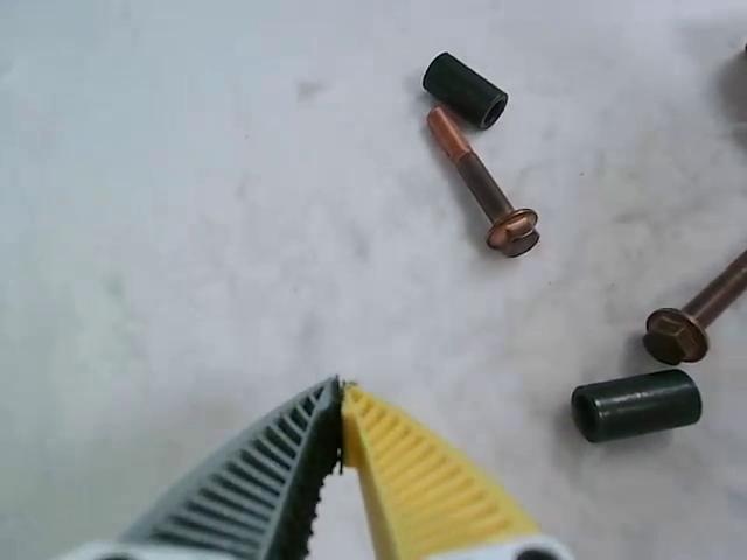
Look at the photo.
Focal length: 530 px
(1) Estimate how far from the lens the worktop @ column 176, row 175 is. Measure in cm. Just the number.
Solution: 23.5
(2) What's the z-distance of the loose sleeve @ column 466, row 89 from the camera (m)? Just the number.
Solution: 0.239
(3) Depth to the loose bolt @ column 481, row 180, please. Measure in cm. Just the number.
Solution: 22.1
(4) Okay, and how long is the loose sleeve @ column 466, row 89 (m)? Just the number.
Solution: 0.041
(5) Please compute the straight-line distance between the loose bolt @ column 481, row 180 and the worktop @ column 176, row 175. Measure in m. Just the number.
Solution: 0.134
